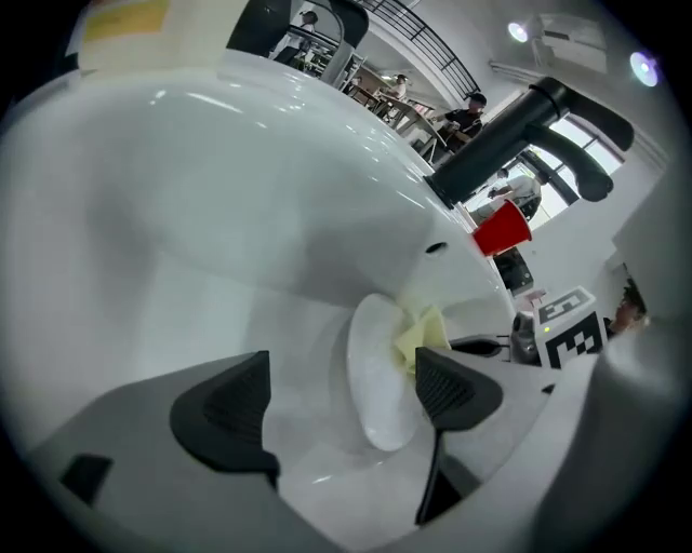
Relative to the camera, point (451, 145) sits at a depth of 141.2 cm.
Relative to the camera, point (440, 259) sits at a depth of 15.4 cm.
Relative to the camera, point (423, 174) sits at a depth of 13.9 cm.
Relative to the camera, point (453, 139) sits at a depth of 137.7 cm.
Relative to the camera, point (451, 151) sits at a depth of 140.7 cm.
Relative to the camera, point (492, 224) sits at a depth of 18.8 cm.
